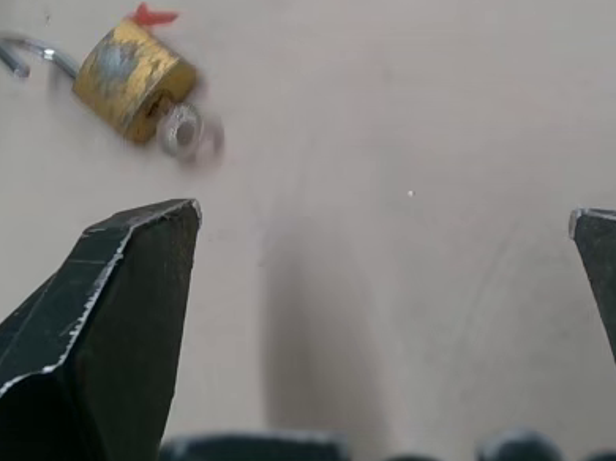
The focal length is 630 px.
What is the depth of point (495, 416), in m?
0.108
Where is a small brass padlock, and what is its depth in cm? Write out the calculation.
Pixel: (135, 81)
Opposite edges: (92, 110), (140, 26)
Apparent span = √((140 - 92)² + (110 - 26)²) = 97 px
True span ≈ 2.5 cm
Distance = focal length × true span / apparent span = 630 × 2.5 / 97 = 16.2 cm
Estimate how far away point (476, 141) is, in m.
0.128
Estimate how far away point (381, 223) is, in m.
0.127
